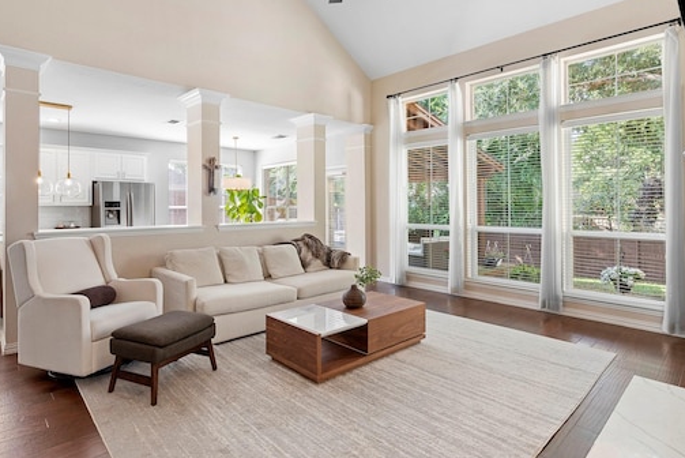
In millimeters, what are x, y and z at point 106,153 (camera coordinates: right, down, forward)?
(-4324, -1390, 6927)

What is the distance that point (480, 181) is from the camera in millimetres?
5478

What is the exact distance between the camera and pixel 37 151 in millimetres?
3441

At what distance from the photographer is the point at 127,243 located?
4.04m

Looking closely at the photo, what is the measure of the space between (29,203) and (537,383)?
4.45 metres

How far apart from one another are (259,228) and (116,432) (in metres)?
3.19

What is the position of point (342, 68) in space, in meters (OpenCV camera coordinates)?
(-0.01, -2.60, 6.22)

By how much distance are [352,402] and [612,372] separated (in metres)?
2.09

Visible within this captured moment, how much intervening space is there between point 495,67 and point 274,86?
116 inches

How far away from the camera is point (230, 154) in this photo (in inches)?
365

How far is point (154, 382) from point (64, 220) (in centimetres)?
574

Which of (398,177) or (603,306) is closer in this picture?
(603,306)

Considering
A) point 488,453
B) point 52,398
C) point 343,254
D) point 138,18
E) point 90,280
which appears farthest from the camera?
point 343,254

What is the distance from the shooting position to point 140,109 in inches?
209

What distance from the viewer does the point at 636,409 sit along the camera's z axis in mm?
2542

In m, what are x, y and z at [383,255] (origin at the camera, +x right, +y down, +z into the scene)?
(0.69, 0.44, 6.69)

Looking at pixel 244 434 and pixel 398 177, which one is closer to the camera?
pixel 244 434

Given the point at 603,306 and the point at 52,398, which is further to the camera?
the point at 603,306

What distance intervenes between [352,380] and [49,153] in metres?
6.44

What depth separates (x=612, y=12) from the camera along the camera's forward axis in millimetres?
4217

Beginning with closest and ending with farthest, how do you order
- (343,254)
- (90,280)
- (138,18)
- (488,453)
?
(488,453), (90,280), (138,18), (343,254)

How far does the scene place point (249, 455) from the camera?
6.65 ft

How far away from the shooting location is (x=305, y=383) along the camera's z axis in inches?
112
